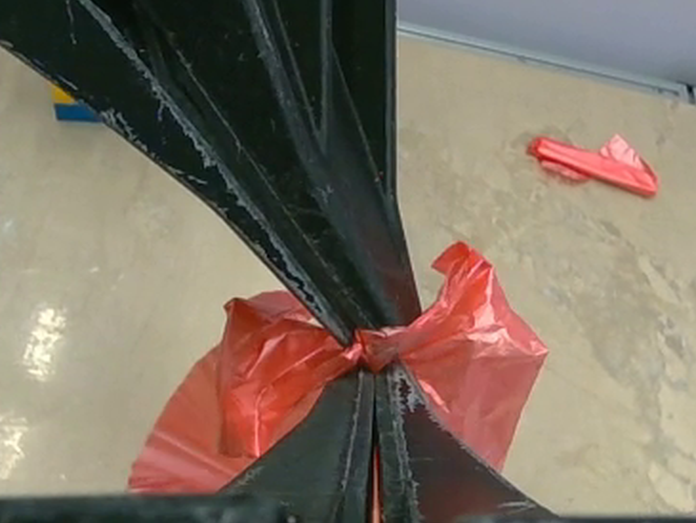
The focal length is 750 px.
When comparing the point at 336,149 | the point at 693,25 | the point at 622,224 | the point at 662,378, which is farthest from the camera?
the point at 693,25

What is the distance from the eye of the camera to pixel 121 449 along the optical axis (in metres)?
0.489

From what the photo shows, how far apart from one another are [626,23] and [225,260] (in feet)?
1.593

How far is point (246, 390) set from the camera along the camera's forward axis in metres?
0.149

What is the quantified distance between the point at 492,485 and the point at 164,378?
1.508 ft

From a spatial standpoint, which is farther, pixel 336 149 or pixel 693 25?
pixel 693 25

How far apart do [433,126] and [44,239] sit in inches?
13.22

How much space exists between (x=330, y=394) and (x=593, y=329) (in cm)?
52.7

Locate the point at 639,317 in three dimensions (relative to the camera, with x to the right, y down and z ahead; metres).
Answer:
(0.245, 0.047, 0.618)

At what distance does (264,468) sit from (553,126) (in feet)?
2.172

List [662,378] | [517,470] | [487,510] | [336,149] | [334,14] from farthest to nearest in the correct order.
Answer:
[662,378] → [517,470] → [334,14] → [336,149] → [487,510]

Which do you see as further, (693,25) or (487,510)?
(693,25)

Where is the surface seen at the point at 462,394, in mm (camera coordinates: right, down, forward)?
(21, 24, 135)

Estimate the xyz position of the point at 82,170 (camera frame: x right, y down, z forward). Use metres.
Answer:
(-0.201, -0.069, 0.581)

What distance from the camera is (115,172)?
23.04 inches

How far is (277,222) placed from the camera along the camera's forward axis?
124 mm

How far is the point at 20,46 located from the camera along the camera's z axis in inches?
4.31

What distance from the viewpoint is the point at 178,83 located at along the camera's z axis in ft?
0.374

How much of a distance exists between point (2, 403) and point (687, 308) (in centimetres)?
53.8

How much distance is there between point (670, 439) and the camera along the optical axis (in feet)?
1.870

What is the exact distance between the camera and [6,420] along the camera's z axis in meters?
0.485

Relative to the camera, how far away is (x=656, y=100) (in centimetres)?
74.8
